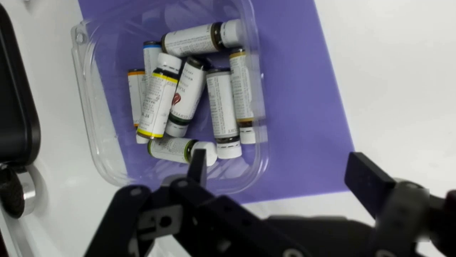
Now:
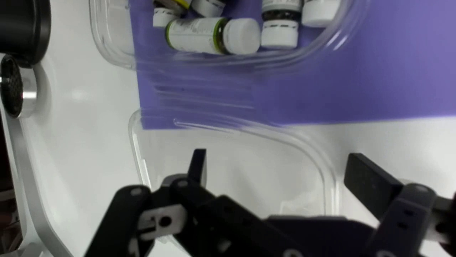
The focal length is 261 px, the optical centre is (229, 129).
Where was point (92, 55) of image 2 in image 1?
[84, 156]
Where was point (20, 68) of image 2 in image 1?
[18, 174]
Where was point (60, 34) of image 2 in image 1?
[50, 139]
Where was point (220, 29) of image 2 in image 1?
[188, 149]
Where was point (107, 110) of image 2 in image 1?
[104, 199]
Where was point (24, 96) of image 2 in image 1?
[25, 197]
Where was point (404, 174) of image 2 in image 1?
hidden
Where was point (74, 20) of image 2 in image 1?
[63, 128]
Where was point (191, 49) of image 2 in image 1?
[169, 160]
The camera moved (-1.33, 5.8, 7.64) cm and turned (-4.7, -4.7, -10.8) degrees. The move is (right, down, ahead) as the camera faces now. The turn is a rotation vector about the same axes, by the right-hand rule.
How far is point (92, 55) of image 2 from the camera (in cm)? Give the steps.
Match in image 1: (84, 156)
Lens distortion: small
With the camera's turn undone = (84, 156) rotated by (4.7, 4.7, 10.8) degrees = (110, 109)
Disparity in y = 109 - 55 = 54 px
Pixels from centre = 109 - 129 = -20 px
Depth = (focal length × move down - pixels from centre × move ahead) / disparity = (261 × 5.8 - (-20) × 7.64) / 54 = (1513.8 - (-152.8)) / 54 = 1666.6 / 54 = 30.9 cm
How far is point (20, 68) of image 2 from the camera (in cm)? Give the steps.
Match in image 1: (18, 174)
Lens distortion: small
With the camera's turn undone = (18, 174) rotated by (4.7, 4.7, 10.8) degrees = (50, 115)
Disparity in y = 115 - 68 = 47 px
Pixels from centre = 115 - 129 = -14 px
Depth = (focal length × move down - pixels from centre × move ahead) / disparity = (261 × 5.8 - (-14) × 7.64) / 47 = (1513.8 - (-106.96)) / 47 = 1620.76 / 47 = 34.5 cm
